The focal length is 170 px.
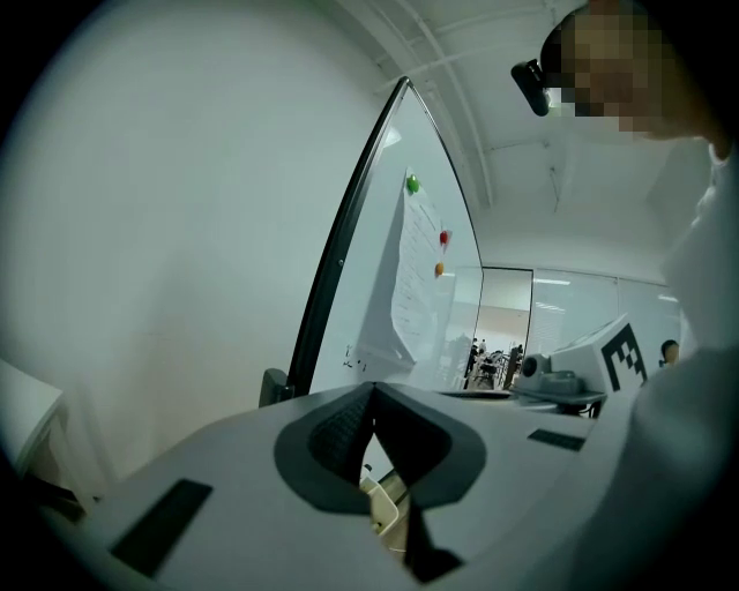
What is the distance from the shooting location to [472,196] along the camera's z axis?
6.844 feet

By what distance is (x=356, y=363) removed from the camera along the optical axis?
0.201 m

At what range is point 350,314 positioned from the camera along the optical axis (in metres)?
0.186

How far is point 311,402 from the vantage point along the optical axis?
0.077 metres

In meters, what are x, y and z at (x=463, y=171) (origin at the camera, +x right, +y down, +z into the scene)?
(1.164, -1.566, 1.753)

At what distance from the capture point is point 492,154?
1550 mm

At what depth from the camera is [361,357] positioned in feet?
0.681

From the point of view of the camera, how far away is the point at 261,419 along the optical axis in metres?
0.057

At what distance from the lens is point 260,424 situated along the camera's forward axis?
54mm

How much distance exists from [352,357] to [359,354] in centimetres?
1.2

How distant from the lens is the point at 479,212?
230.2 centimetres

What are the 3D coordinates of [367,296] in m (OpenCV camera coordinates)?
(-0.003, 0.000, 0.204)

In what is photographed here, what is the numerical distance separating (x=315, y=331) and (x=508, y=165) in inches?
114.96

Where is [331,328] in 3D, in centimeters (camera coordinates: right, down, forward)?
(-3.8, 3.2, 16.8)

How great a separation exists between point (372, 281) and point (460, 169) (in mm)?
2428
